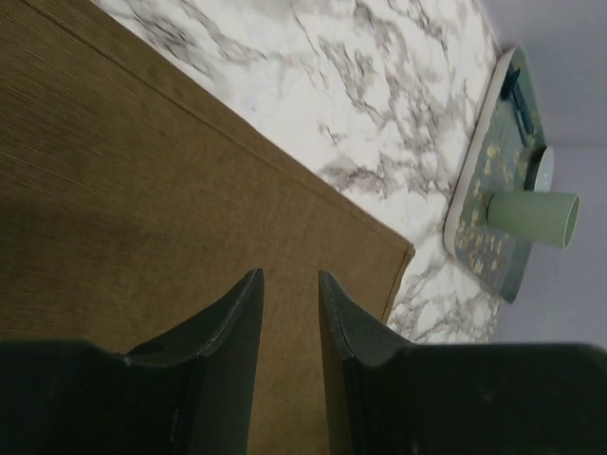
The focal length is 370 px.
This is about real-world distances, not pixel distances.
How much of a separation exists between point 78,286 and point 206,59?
0.132m

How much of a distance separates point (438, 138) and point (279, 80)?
9.58 inches

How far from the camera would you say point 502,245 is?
659 mm

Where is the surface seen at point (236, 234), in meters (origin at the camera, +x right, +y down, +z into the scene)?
(-0.044, 0.002, 0.238)

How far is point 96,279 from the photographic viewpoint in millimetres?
181

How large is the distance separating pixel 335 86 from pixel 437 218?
9.64 inches

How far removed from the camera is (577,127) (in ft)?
2.233

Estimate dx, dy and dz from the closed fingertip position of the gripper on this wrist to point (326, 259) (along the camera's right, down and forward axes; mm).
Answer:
(23, 3, 154)

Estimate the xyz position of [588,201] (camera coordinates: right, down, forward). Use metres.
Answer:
(0.575, -0.062, 0.747)

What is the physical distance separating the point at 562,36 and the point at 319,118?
0.405m

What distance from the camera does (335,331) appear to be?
86 millimetres

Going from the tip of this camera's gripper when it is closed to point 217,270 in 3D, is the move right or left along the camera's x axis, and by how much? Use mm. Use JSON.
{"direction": "left", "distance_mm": 49}

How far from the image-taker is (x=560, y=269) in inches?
29.66

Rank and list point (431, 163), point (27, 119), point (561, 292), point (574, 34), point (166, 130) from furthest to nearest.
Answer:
point (561, 292) > point (574, 34) > point (431, 163) > point (166, 130) > point (27, 119)

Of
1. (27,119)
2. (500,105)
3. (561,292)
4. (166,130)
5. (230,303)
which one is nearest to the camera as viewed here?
(230,303)

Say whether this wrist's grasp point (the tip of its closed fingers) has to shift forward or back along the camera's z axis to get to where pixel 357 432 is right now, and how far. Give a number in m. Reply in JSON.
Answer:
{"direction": "back", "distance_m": 0.091}

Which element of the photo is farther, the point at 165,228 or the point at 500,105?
the point at 500,105

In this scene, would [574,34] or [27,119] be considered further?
[574,34]

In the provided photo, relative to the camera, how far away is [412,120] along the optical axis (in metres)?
0.364

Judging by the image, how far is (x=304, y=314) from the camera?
0.296m

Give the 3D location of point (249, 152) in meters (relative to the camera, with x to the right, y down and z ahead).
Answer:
(-0.035, -0.050, 0.233)

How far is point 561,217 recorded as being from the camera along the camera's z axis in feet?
1.606

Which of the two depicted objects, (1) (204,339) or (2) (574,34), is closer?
(1) (204,339)

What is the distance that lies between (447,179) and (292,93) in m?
0.276

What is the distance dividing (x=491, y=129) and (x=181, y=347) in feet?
1.800

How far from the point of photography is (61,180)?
163 millimetres

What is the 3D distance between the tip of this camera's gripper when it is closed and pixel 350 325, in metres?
0.063
